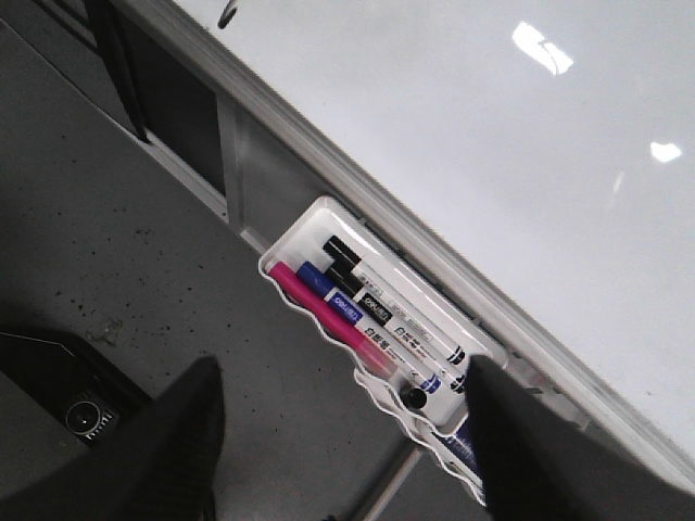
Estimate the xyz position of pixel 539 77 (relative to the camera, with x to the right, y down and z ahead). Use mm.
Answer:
(81, -75, 233)

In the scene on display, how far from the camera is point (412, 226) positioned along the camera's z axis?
282 millimetres

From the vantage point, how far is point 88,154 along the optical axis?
42.94 inches

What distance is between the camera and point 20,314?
0.978 meters

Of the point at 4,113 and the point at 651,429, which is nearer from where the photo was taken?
the point at 651,429

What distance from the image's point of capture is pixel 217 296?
105.3 centimetres

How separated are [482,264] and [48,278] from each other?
38.17 inches

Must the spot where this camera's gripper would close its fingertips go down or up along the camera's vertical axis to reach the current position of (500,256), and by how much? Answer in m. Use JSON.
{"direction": "up", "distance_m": 0.028}

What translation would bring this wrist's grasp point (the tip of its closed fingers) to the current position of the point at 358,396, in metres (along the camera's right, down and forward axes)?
(0.013, 0.260, 0.937)

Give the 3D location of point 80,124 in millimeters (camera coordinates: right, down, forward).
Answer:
(-559, -258, 1107)

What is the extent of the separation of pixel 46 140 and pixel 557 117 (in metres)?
1.115

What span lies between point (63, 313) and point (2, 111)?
0.443m

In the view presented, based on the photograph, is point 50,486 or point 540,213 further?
point 540,213

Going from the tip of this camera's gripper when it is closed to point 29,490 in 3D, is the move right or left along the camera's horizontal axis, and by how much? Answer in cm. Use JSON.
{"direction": "left", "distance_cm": 4.1}

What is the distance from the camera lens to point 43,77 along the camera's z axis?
1.120 m

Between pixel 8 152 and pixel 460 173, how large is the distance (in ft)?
3.600

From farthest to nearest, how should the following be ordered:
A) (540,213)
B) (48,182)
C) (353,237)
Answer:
1. (48,182)
2. (353,237)
3. (540,213)

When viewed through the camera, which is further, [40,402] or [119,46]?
[40,402]

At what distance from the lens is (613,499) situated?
0.066 meters

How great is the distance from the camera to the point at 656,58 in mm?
214

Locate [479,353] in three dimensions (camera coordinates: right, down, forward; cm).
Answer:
(10.2, 8.3, 42.5)

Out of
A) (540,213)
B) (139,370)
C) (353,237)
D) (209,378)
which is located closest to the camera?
(209,378)

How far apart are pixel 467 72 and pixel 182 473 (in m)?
0.212

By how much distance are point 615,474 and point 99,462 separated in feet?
0.230

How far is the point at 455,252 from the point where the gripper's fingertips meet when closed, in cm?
17.2

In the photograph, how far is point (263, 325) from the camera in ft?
3.458

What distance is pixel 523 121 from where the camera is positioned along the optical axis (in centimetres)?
24.2
